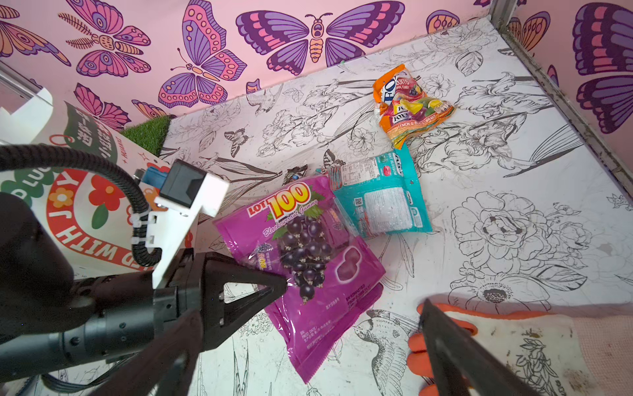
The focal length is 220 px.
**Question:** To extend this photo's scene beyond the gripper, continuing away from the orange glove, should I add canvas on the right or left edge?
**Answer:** left

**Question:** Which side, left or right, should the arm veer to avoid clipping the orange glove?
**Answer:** left

